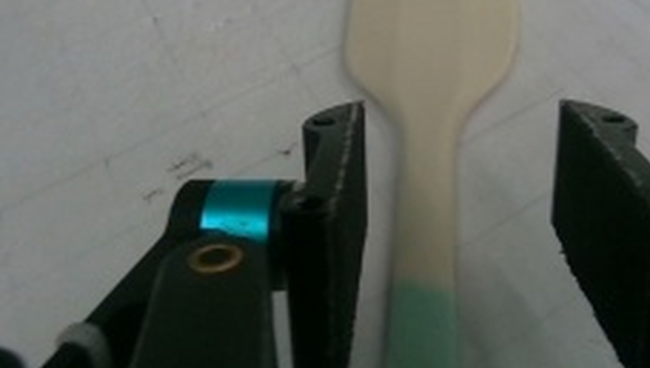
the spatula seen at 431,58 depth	14.3 centimetres
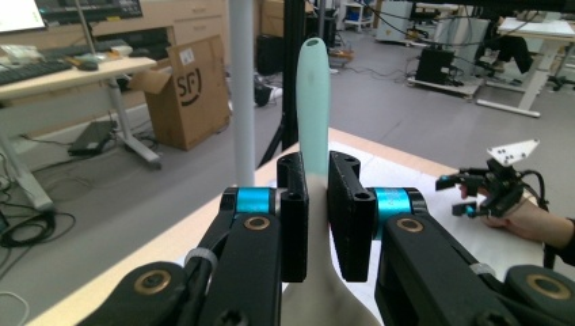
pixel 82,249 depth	128.5 centimetres
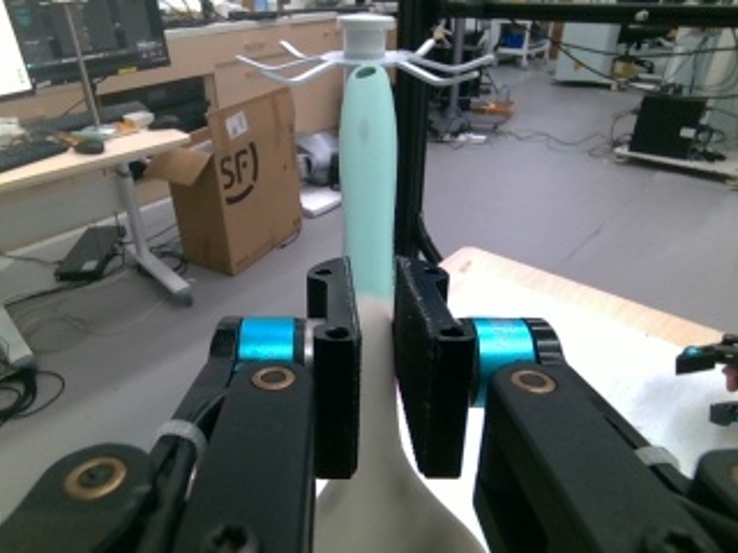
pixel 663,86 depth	327.2 centimetres
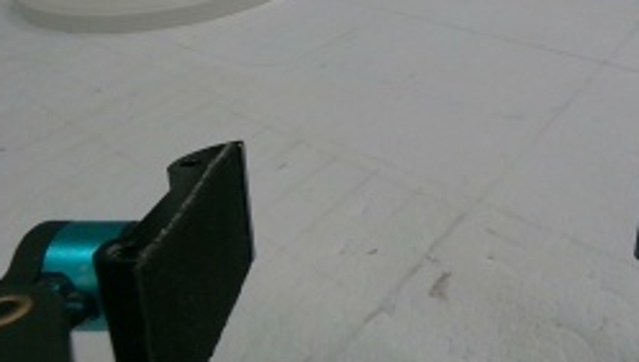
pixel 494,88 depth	25.1 centimetres
